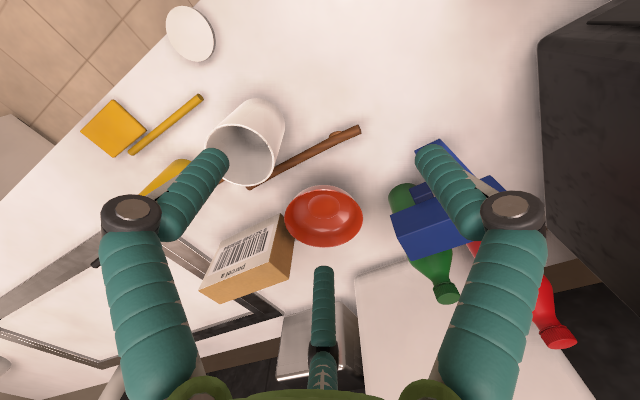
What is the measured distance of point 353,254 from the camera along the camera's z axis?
58.6cm

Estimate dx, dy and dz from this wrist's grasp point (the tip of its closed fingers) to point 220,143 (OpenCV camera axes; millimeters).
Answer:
(-139, -81, 198)

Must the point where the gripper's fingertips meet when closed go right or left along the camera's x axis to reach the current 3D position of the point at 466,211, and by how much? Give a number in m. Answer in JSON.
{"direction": "right", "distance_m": 0.043}

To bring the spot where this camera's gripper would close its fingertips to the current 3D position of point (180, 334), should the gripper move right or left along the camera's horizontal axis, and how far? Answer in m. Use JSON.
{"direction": "left", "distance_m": 0.033}

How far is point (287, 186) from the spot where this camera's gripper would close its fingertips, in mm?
342

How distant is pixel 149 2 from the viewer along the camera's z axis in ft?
3.271

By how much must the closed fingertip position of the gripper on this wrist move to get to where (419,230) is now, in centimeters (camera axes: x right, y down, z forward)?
(12.0, 3.4, 15.8)

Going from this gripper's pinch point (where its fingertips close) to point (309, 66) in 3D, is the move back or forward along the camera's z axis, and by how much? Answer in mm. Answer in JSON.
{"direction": "forward", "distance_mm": 207}

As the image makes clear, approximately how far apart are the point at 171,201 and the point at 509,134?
0.491m

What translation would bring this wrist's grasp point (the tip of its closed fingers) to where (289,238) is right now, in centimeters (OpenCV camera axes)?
(-6.5, 7.8, 36.4)

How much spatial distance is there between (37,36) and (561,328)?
199.5 centimetres

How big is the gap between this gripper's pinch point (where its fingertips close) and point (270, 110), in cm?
26.0

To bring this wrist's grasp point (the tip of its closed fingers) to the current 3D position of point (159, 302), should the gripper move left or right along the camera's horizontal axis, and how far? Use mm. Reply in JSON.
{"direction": "left", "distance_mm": 39}

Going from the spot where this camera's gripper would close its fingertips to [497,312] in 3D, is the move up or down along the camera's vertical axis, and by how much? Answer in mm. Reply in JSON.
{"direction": "down", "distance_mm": 22}

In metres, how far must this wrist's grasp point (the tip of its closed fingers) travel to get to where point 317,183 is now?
0.331

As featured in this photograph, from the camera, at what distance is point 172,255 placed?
0.587m

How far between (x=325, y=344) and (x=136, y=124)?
17.62 inches

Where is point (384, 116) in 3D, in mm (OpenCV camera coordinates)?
(103, -133, 378)

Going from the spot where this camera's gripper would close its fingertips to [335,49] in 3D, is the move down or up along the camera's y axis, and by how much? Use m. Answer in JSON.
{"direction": "up", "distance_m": 0.209}

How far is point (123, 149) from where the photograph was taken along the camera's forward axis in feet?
1.366
